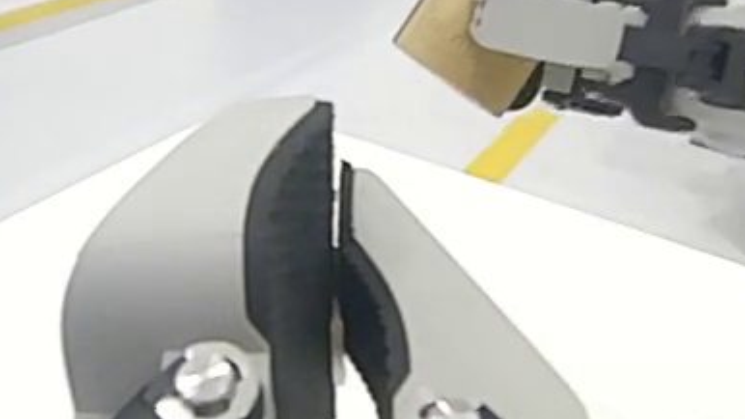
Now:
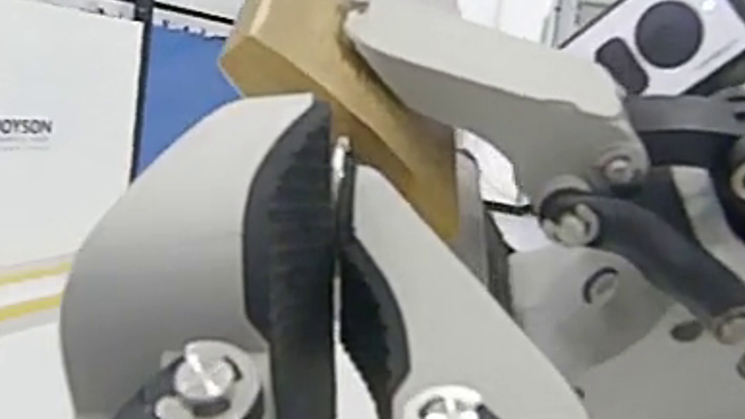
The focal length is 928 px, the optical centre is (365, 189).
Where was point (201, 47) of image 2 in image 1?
out of view
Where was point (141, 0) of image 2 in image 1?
out of view
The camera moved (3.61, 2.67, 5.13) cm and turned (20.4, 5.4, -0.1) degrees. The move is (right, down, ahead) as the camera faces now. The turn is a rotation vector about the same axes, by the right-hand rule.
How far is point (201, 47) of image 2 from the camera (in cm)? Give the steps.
Match in image 1: out of view, so can't triangulate
Depth by eye ~ 408.8 cm
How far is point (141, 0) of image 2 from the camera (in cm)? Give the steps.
Match in image 1: out of view, so can't triangulate
Depth by eye ~ 366.9 cm
